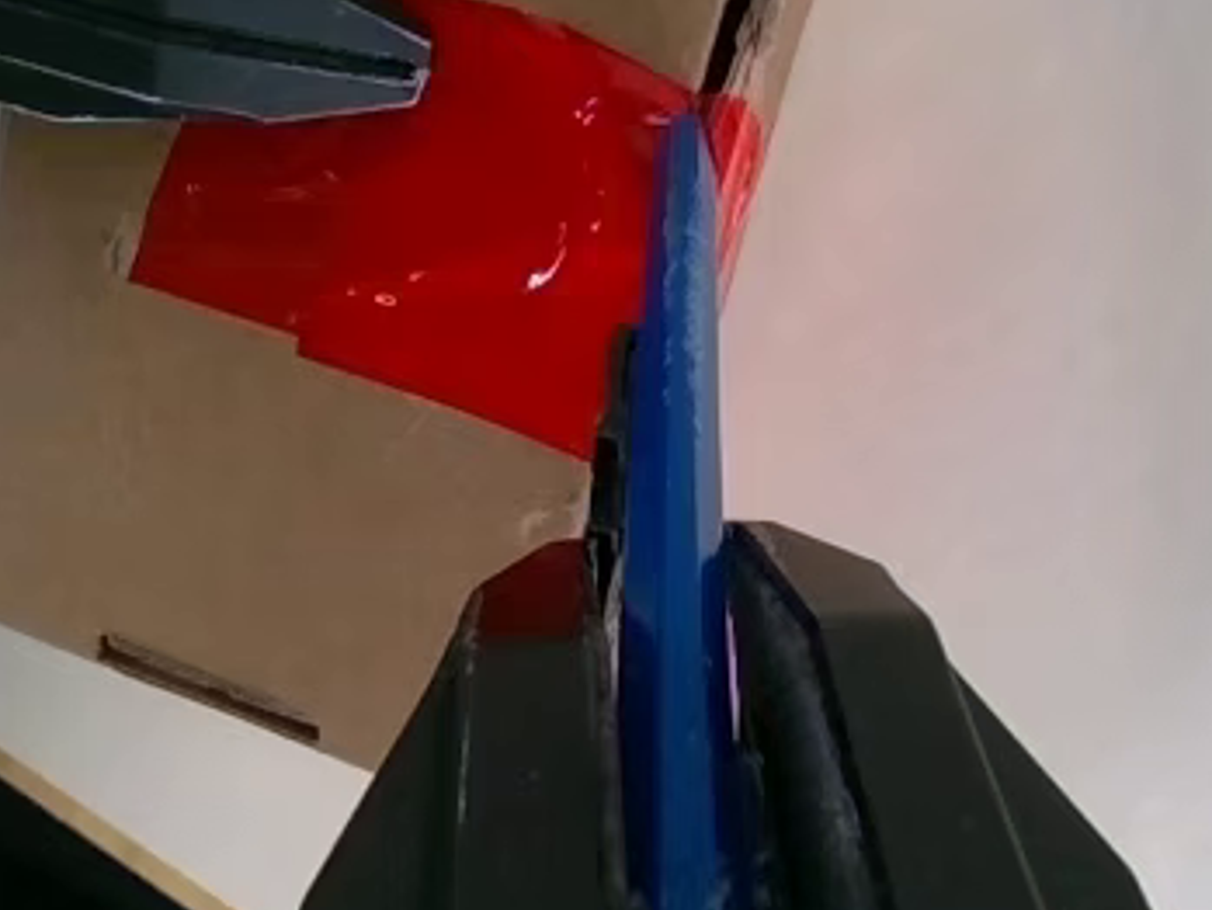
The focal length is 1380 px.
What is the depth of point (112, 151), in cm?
16.8
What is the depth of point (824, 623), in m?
0.074
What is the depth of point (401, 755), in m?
0.071
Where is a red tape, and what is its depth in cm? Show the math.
Position in the image: (446, 251)
Edges: (354, 370), (487, 5)
Span in the image = sqrt((487 - 354)**2 + (370 - 5)**2) = 388 px
Actual span ~ 4.5 cm
Distance = focal length * actual span / span in the image = 1380 * 4.5 / 388 = 16.0 cm
